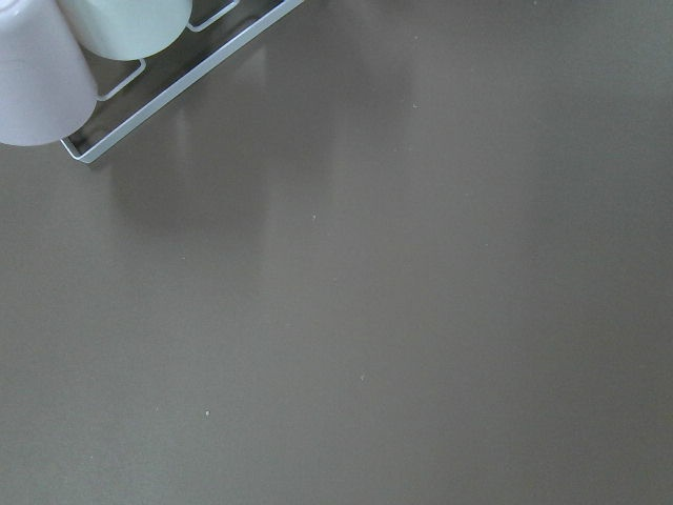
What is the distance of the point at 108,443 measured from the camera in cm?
34.3

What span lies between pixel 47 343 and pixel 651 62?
0.461 metres

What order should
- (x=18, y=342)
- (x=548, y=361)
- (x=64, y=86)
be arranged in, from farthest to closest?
(x=18, y=342) → (x=548, y=361) → (x=64, y=86)

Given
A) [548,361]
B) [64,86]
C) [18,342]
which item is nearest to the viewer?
[64,86]

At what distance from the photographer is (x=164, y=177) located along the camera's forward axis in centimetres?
34.6

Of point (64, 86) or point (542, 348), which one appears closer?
point (64, 86)

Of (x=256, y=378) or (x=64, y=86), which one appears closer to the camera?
(x=64, y=86)

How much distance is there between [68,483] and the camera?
0.343 meters

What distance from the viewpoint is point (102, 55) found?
26.8 cm

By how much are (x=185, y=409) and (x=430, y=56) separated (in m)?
0.297

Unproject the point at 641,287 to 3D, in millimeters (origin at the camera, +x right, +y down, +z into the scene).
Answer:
(203, 22, 325)

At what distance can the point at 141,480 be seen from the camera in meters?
0.341

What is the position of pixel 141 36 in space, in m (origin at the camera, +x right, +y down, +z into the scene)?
(-0.104, -0.116, 0.259)

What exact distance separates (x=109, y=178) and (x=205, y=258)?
0.090m

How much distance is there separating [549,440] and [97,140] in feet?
1.227

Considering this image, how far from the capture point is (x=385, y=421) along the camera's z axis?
13.02 inches

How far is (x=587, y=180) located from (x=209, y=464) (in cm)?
32.1

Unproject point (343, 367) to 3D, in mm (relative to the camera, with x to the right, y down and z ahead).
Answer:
(4, 77, 334)

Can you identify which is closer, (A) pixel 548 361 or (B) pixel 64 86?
(B) pixel 64 86

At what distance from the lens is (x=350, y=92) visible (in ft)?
1.112

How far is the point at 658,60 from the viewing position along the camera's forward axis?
32.8cm

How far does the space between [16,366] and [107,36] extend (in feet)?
0.793

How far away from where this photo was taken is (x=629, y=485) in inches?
12.62
